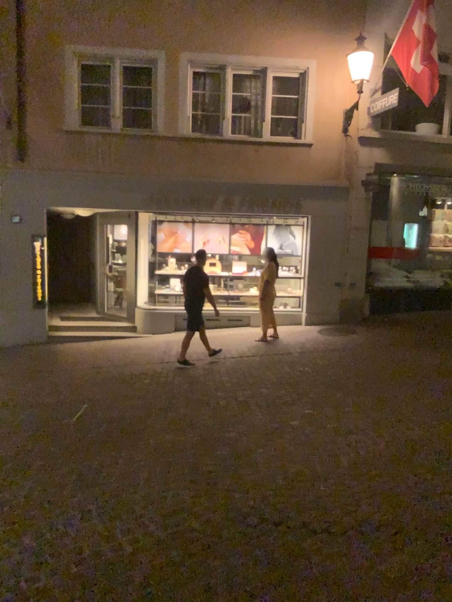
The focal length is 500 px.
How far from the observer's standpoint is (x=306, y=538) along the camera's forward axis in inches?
112

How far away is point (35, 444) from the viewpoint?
14.8 ft

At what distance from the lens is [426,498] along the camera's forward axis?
3219 mm

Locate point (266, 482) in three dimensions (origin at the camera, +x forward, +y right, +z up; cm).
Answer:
(356, 29, -133)

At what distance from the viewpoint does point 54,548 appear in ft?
9.35

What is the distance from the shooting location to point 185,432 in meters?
4.64

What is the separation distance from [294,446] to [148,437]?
1.33 metres

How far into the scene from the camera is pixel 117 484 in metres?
3.62

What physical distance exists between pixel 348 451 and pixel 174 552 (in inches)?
70.4

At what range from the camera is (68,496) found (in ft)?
11.4

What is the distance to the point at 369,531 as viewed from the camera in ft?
9.42

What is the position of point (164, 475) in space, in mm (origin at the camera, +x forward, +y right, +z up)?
(3750, -448, -1346)

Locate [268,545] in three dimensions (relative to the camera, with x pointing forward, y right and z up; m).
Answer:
(2.78, 0.24, -1.39)

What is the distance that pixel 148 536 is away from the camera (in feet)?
9.60
